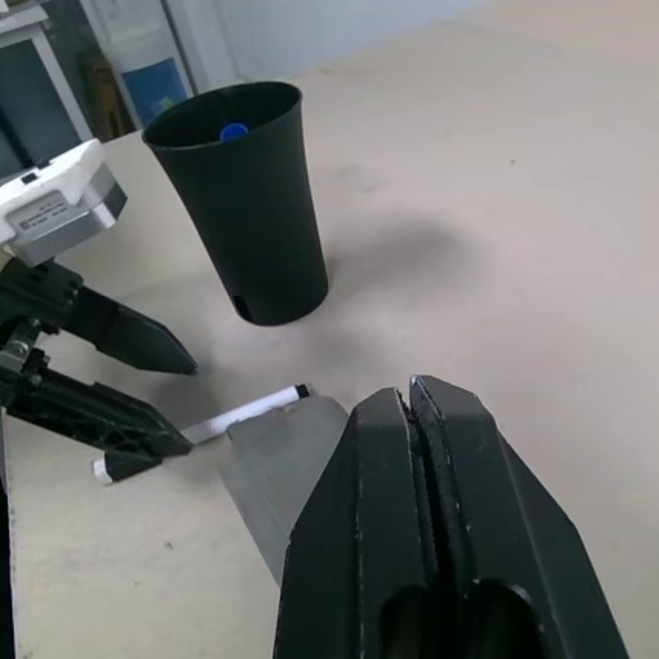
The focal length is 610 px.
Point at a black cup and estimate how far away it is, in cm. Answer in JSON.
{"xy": [227, 145], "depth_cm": 27.4}
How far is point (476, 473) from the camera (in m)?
0.069
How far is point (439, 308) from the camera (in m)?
0.335
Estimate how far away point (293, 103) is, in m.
0.314
